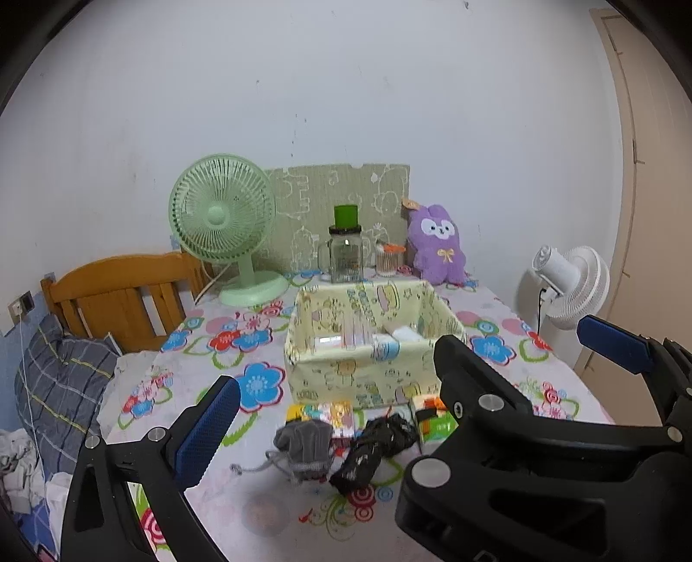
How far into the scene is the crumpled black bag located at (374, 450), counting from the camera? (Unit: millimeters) That's 211 millimeters.
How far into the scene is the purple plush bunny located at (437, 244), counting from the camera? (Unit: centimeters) That's 59 centimeters.
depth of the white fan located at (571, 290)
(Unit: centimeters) Roughly 60 centimeters.
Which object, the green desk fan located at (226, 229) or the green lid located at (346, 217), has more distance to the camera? The green lid lies farther out.
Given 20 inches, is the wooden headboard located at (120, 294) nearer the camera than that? No
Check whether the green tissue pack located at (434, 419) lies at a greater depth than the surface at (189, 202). No
